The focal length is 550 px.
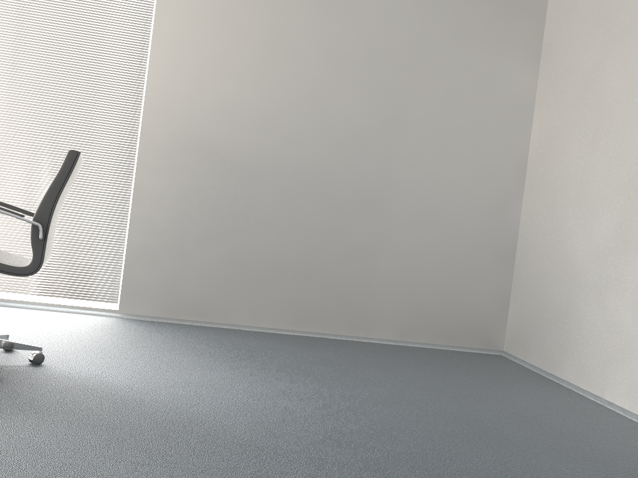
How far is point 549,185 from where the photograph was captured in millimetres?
4207

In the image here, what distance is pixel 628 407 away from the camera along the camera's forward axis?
3122 millimetres

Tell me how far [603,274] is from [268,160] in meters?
2.47

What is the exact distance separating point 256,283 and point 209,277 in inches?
14.4

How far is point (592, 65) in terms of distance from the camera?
3.86 m

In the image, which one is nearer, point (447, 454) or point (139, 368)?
point (447, 454)

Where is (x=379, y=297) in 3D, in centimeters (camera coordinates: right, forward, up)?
(49, 443, -47)

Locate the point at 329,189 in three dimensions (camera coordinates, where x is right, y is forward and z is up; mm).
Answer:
(86, 4353, 390)

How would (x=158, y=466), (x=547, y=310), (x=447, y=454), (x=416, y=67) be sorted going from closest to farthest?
1. (x=158, y=466)
2. (x=447, y=454)
3. (x=547, y=310)
4. (x=416, y=67)

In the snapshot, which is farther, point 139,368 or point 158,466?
point 139,368

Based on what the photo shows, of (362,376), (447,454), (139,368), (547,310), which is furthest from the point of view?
(547,310)

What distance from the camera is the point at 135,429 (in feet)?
6.69

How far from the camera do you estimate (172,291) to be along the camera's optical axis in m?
4.20

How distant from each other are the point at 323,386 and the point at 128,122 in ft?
8.37

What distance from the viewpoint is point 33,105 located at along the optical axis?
4.09m

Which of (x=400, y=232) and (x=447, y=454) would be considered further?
(x=400, y=232)

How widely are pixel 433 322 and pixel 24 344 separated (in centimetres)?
299

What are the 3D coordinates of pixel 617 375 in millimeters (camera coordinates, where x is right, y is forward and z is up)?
(1750, 3237, -801)

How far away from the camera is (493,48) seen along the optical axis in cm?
452

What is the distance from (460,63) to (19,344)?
3711 millimetres

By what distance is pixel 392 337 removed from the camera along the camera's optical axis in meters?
4.45

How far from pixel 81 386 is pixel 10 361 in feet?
1.64

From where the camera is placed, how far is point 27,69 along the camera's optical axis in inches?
161
